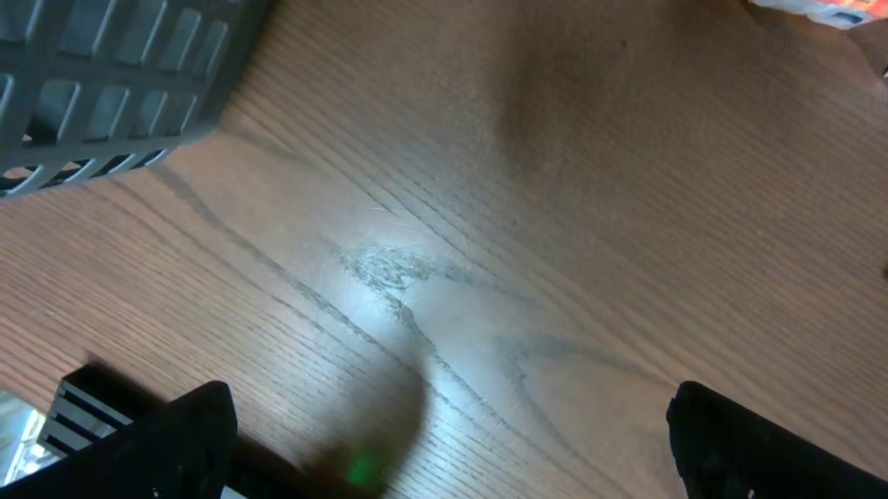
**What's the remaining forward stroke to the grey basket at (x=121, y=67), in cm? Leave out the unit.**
9.9

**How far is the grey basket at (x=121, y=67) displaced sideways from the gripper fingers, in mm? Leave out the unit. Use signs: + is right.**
-115

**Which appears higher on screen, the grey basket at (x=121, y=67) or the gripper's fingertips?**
the grey basket at (x=121, y=67)

